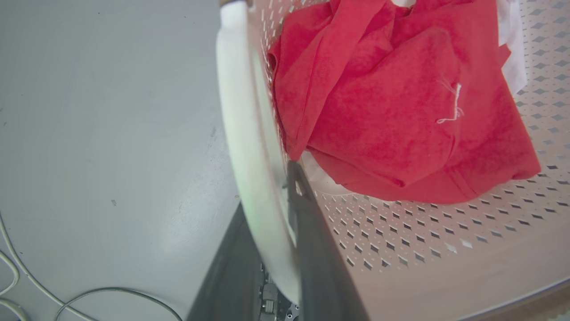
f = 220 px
1. distance from the spot at pixel <100, 59> to the spot at pixel <179, 160>?
(1) 57 mm
(2) 97 mm
(3) 165 mm
3
2. Which of the spot at pixel <172, 218> and the spot at pixel <151, 39> is the camera farther from?
(1) the spot at pixel <172, 218>
(2) the spot at pixel <151, 39>
1
3. what depth is the spot at pixel <42, 122> at
(1) 149 mm
(2) 293 mm
2
4. Quick one: depth of the spot at pixel <100, 59>?
(1) 277 mm
(2) 497 mm
(3) 893 mm
(4) 1604 mm
1
5. what is distance of the spot at pixel <150, 103> to the camera
(1) 135 mm
(2) 292 mm
2
6. What's the straight distance from the spot at pixel <172, 218> over to the spot at pixel <151, 39>?
(1) 255 mm
(2) 169 mm
1
